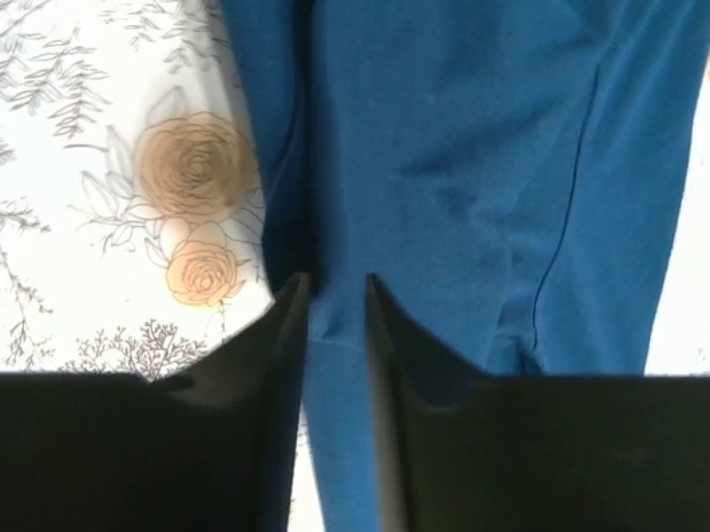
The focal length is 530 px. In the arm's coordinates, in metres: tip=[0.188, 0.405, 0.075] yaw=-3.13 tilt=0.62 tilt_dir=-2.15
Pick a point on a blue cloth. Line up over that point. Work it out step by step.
Blue cloth: pixel (471, 64)
Going straight down, the gripper lands at: (289, 226)
Gap right in the picture ≈ 0.064 m
Gap up in the picture ≈ 0.055 m
Picture right, in the arm's axes = (cos(yaw), sin(yaw)) = (cos(-3.13), sin(-3.13)) = (-1.000, -0.012)
Picture up, in the arm's axes = (-sin(yaw), cos(yaw)) = (0.012, -1.000)
Move = gap right × picture right + gap up × picture up = 0.064 × (-1.000, -0.012) + 0.055 × (0.012, -1.000) = (-0.063, -0.056) m
Target = tip + move = (0.188, 0.405) + (-0.063, -0.056) = (0.125, 0.349) m
Distance to move = √((-0.063)² + (-0.056)²) = 0.084 m
Lined up to begin with (within 0.02 m)? 0.084 ≥ 0.02, so no
